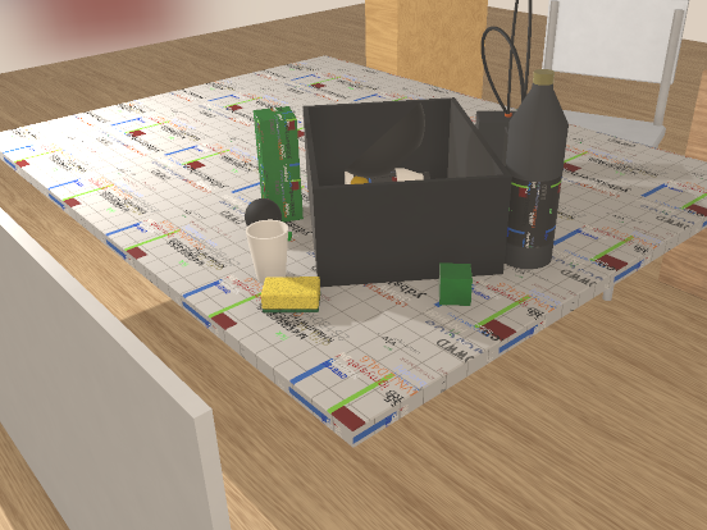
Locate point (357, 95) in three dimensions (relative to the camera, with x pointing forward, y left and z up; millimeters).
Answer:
(2053, -12, 472)

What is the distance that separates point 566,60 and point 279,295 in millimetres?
1761

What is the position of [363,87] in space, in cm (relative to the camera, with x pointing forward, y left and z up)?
(211.5, -2.7, 50.8)

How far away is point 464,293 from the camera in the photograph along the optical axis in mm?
1105

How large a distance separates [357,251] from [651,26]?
64.35 inches

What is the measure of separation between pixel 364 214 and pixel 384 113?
40.0 cm

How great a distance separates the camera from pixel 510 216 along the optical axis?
1.178 m

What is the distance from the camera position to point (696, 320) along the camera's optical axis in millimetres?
2246

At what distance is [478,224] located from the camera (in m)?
1.145

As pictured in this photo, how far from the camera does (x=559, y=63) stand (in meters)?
2.490

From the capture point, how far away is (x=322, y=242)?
113.3 cm

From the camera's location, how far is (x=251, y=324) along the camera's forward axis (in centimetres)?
108.7

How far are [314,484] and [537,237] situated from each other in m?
0.858

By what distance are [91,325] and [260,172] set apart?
22.41 inches

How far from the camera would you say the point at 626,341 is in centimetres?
216.4

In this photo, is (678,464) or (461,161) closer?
(461,161)

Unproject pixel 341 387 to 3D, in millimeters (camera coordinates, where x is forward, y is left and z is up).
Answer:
(956, 16, -159)

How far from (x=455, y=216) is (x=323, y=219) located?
203 millimetres

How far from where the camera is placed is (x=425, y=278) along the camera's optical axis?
1.184 meters
